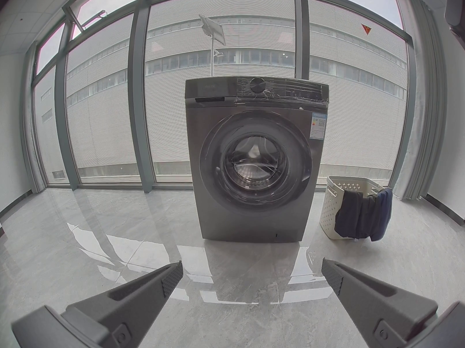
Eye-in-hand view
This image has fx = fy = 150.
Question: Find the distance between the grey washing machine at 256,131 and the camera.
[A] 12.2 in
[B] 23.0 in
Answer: B

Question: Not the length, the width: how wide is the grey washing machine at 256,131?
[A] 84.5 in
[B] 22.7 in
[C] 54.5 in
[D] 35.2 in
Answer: B

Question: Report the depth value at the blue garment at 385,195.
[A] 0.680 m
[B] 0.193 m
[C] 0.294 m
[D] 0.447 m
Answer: A

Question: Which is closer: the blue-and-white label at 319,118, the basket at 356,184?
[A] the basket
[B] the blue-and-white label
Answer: B

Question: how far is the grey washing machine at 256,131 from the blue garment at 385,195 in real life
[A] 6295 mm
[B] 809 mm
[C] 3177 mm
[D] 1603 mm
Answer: B

